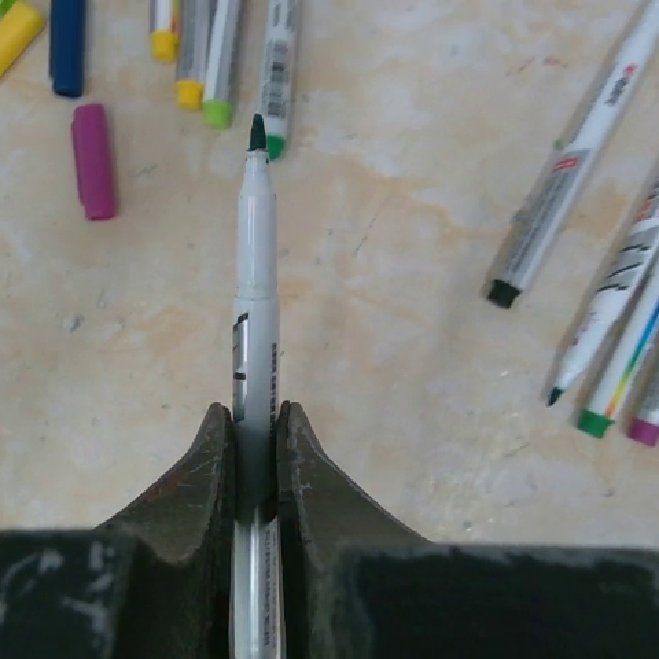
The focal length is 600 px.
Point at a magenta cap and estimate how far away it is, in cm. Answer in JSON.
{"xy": [91, 126], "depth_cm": 21.7}
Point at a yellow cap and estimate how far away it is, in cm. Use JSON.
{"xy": [187, 85], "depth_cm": 21.3}
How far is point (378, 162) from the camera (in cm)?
21.5
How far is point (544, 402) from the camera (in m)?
0.209
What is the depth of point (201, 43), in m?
0.213
